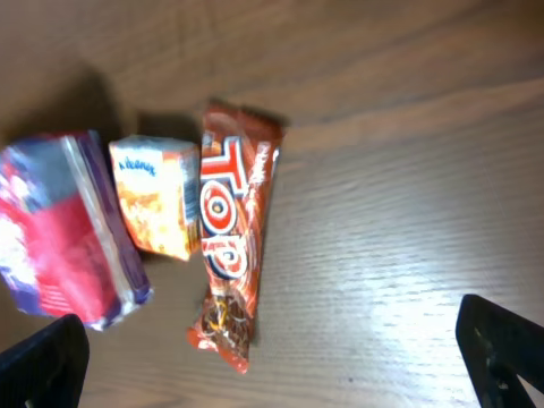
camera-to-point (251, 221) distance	225mm
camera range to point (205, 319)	253mm
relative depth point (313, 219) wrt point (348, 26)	41mm
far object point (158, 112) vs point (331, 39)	Point (158, 112)
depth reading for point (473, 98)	174mm
